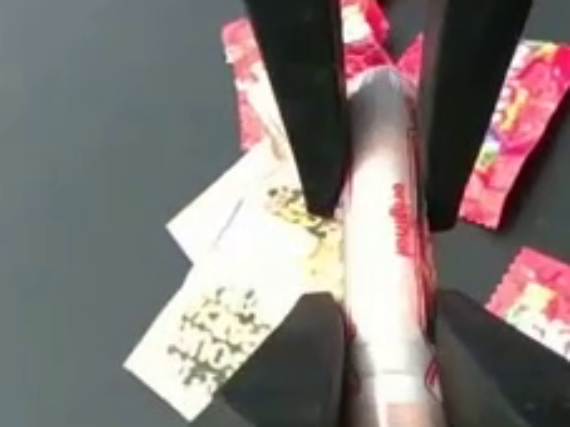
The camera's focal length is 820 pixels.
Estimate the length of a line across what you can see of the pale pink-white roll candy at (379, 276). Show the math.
True span ≈ 1.0 cm
Edges: (345, 276), (428, 276)
Span in the image = 428 - 345 = 83 px
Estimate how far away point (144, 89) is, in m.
0.397
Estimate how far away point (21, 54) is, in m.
0.457
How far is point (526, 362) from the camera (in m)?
0.082
